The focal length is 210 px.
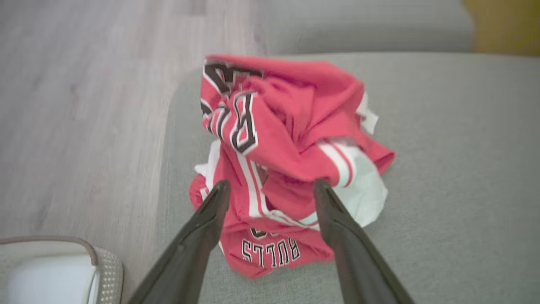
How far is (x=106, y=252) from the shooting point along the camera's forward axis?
52.9 centimetres

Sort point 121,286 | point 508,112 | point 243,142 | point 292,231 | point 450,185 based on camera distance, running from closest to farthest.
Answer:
point 243,142
point 292,231
point 450,185
point 508,112
point 121,286

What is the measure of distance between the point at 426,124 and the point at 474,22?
46.9cm

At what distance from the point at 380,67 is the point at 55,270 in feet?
2.827

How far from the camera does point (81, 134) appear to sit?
0.692 m

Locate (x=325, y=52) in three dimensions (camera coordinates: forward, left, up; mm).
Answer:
(568, -149, 268)

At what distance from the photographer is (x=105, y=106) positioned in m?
0.754

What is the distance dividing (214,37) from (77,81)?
0.591 meters

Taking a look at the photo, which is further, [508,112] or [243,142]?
[508,112]

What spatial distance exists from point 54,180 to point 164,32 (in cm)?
76.8

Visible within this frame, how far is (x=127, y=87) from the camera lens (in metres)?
0.806

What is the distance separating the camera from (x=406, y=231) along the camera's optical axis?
28.4 cm

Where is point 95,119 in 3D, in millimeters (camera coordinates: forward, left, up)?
(723, 604, 113)

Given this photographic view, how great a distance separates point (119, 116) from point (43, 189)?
0.304 metres

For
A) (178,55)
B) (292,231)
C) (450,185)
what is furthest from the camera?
(178,55)

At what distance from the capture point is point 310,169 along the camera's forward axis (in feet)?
0.610

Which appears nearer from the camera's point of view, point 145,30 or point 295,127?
point 295,127

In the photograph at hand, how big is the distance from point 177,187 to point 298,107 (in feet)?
0.649

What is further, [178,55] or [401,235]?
[178,55]

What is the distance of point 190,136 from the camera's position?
32.6cm

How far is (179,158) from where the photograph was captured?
12.16 inches

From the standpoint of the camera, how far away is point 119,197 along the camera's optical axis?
0.610 metres

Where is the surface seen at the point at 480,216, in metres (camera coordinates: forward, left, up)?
(0.309, -0.317, -0.097)
